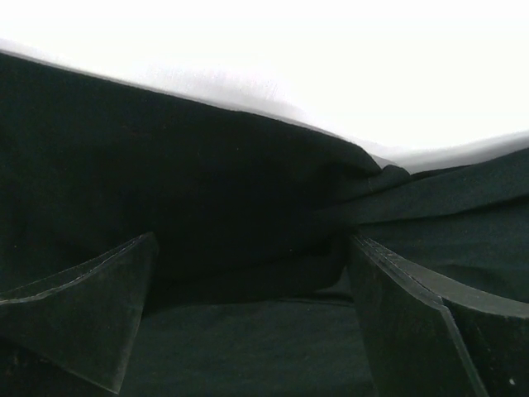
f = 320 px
How far ahead, along the approach direction, is the black cloth @ column 207, row 190 from the gripper fingers (centimeters)?
1.3 cm.
How far sideways must you move the gripper to be aligned with the black cloth @ column 207, row 190 (centimeters)?
Left: 1.9 cm.
